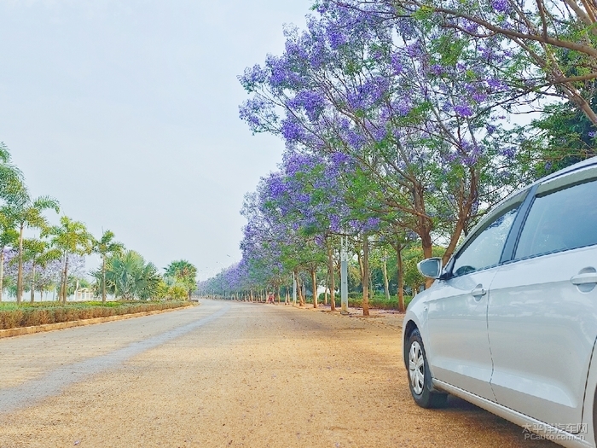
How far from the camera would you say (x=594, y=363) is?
2.69 metres

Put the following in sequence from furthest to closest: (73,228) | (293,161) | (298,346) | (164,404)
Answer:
(73,228), (293,161), (298,346), (164,404)

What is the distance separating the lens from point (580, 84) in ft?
40.7

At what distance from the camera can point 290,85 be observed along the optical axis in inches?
643

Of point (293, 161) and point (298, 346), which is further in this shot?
point (293, 161)

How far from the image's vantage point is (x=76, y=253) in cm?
3675

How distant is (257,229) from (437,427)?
34775 mm

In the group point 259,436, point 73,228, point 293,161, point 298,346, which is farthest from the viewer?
point 73,228

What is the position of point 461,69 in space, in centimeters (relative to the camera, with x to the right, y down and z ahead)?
(323, -306, 1198)

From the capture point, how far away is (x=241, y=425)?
485cm

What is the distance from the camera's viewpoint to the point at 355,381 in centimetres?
710

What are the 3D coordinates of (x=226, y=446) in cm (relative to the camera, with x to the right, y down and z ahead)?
(-50, 154, 420)

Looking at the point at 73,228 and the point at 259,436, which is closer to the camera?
the point at 259,436

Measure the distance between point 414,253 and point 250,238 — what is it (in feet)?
39.6

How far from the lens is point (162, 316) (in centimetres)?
3166

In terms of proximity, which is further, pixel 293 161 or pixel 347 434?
pixel 293 161

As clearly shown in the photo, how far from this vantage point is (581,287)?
2.81 meters

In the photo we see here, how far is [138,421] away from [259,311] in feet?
110

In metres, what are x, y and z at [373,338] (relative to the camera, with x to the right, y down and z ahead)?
(1.76, 2.66, 14.11)

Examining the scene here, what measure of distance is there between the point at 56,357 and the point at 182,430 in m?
6.66

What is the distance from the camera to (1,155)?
27.8m

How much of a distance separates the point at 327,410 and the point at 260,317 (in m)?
21.3

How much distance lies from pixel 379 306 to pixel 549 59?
27.7m
